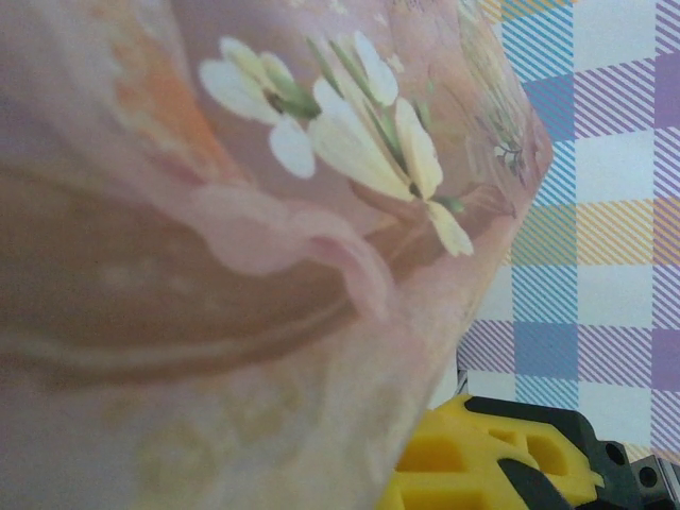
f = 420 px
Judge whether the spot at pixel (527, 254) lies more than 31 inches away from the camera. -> no
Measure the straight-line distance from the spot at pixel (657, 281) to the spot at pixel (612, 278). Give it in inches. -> about 2.0 inches
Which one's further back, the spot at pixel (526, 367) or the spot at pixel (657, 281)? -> the spot at pixel (526, 367)
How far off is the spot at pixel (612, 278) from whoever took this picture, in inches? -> about 22.6 inches
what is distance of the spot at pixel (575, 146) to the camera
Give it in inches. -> about 22.4 inches
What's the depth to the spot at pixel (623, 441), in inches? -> about 23.6 inches
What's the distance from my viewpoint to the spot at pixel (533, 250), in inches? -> about 24.3 inches
